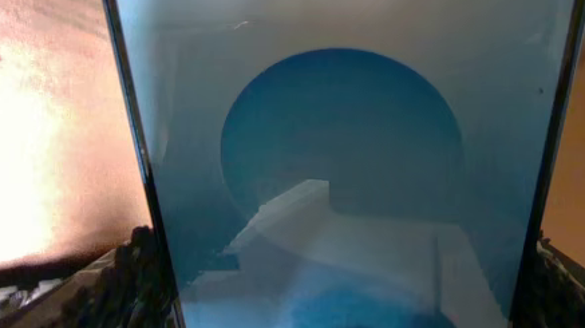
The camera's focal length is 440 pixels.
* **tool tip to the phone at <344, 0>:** 5.7 cm.
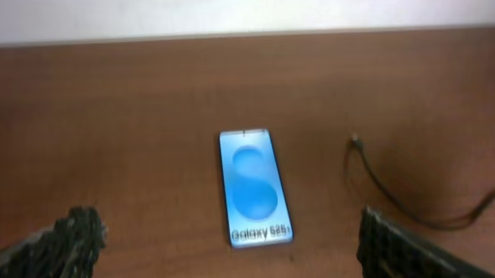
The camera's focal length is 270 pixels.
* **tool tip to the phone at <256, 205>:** 24.7 cm.
